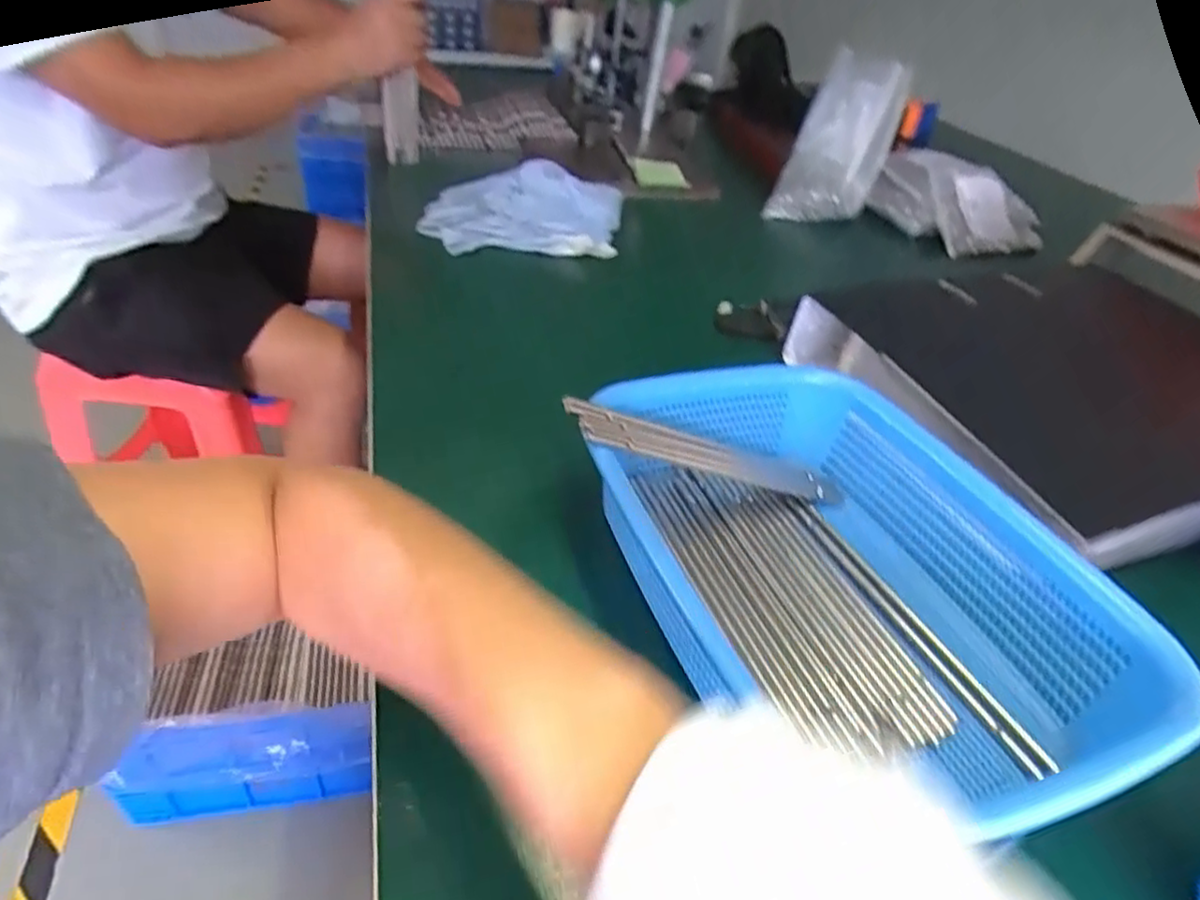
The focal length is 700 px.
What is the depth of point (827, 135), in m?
0.892
